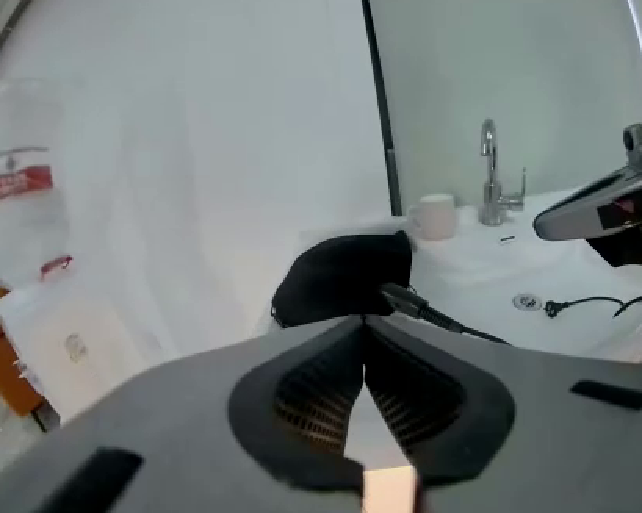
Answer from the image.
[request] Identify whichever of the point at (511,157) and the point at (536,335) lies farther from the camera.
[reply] the point at (511,157)
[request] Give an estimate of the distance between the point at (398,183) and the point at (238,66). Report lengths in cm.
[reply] roughly 56.0 centimeters
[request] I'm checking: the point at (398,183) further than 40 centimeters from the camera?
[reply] yes
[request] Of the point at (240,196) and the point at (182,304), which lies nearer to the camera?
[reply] the point at (240,196)
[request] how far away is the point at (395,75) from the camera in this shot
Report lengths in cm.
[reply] roughly 51.1 centimeters
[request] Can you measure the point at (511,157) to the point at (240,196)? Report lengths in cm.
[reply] roughly 80.6 centimeters
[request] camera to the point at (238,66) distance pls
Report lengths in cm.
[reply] roughly 50.3 centimeters
